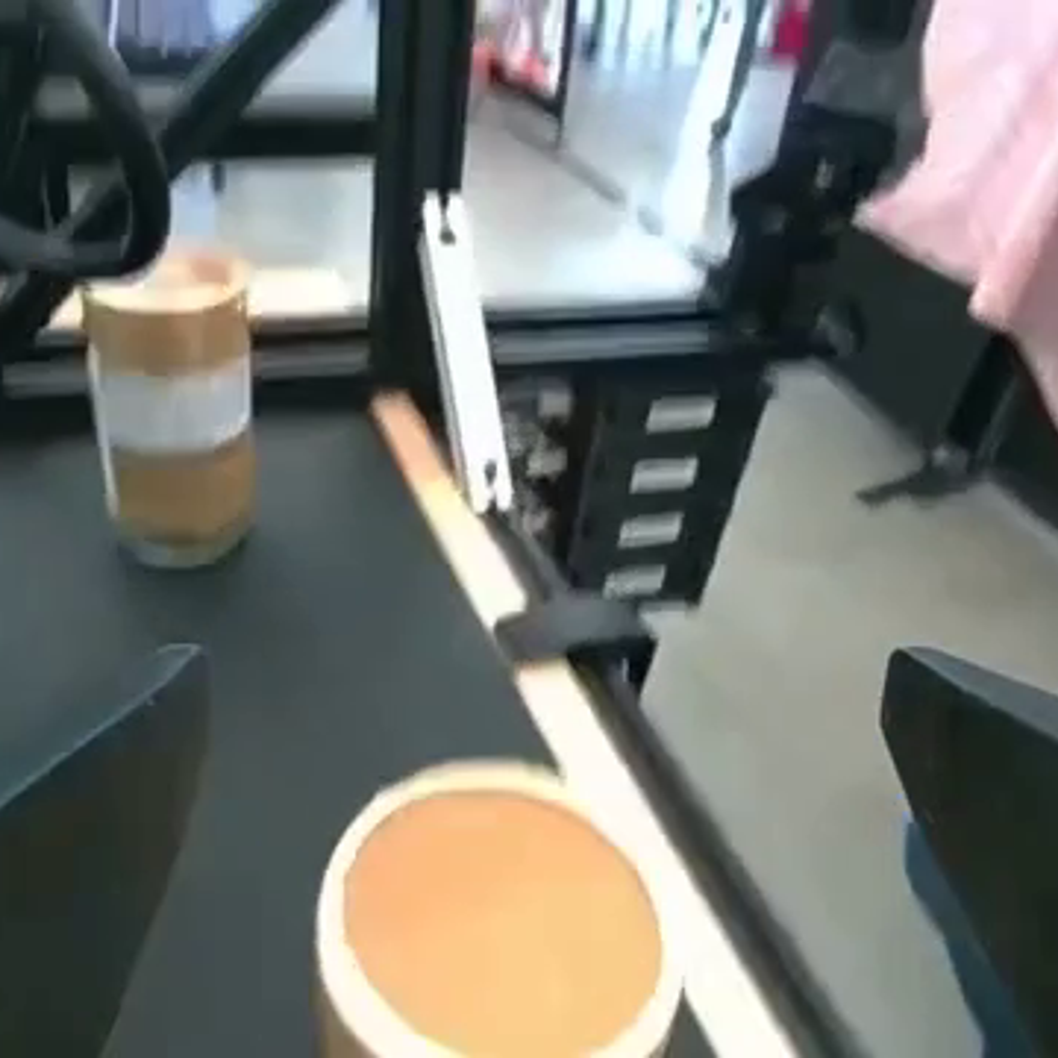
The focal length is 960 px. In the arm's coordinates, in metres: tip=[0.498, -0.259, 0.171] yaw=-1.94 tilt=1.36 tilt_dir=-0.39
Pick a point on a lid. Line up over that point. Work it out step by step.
Lid: at (495, 900)
Spot straight below the gripper: (491, 991)
Offset right in the picture ~ 0.001 m
Offset up in the picture ~ 0.015 m
Picture right, in the arm's axes = (cos(yaw), sin(yaw)) = (cos(-1.94), sin(-1.94)) = (-0.361, -0.933)
Picture up, in the arm's axes = (-sin(yaw), cos(yaw)) = (0.933, -0.361)
Move = offset right * picture right + offset up * picture up = 0.001 * (-0.361, -0.933) + 0.015 * (0.933, -0.361) = (0.014, -0.006) m
Target = tip + move = (0.498, -0.259) + (0.014, -0.006) = (0.512, -0.265) m
Distance to move = sqrt(0.014**2 + (-0.006)**2) = 0.015 m
Lined up before moving (within 0.02 m)? 0.015 < 0.02, so yes
